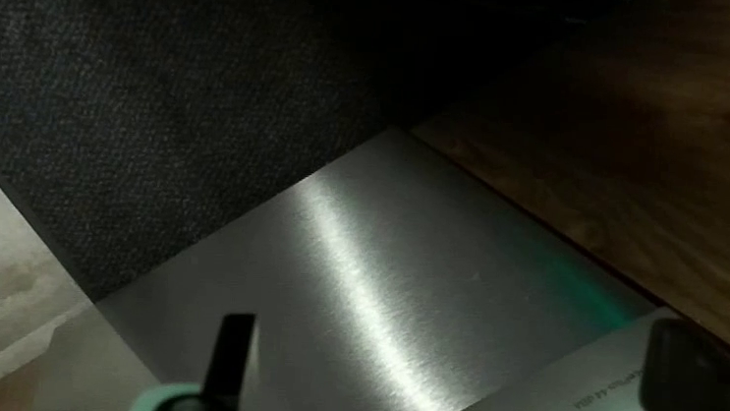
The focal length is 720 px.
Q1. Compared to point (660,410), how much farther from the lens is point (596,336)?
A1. 13.4 inches.

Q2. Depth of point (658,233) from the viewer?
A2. That's 23.1 inches.

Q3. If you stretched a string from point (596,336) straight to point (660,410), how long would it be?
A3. Best guess: 14.1 inches.

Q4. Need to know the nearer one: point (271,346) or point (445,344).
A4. Pretty sure it's point (445,344).

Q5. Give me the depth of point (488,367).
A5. 20.4 inches from the camera.

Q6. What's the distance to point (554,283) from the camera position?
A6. 22.4 inches, roughly.

